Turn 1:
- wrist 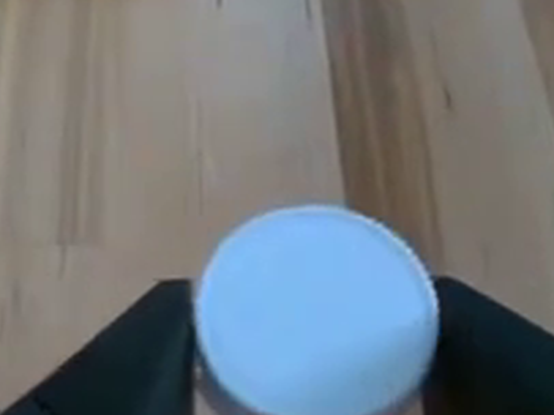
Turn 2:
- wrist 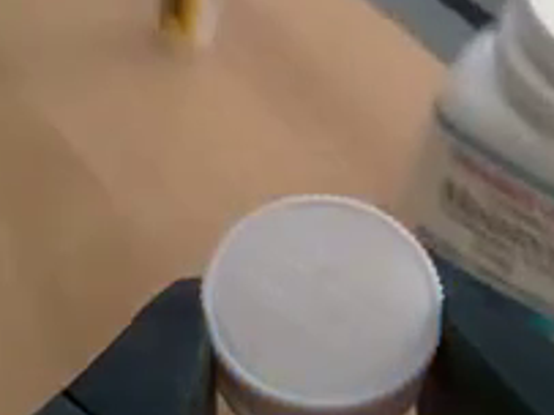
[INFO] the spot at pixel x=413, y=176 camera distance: 193 mm
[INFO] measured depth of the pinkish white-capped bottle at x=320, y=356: 91 mm
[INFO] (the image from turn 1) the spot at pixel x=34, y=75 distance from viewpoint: 194 mm
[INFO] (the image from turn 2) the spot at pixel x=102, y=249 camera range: 211 mm
